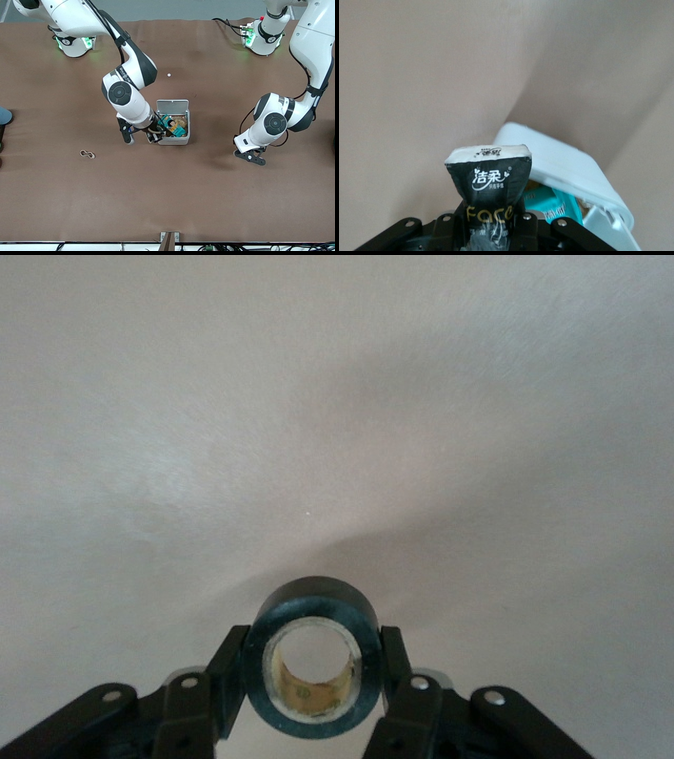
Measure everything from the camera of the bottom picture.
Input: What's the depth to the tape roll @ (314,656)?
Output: About 20.9 cm.
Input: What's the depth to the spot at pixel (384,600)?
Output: About 20.1 cm.
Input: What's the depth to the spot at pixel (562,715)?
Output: About 21.4 cm.
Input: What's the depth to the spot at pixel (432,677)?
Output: About 12.3 cm.
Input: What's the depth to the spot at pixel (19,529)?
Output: About 19.6 cm.
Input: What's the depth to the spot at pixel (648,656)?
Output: About 20.6 cm.
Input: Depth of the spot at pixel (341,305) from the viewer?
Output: Somewhere near 17.2 cm.
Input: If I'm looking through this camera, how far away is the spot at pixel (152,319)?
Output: Its depth is about 17.4 cm.
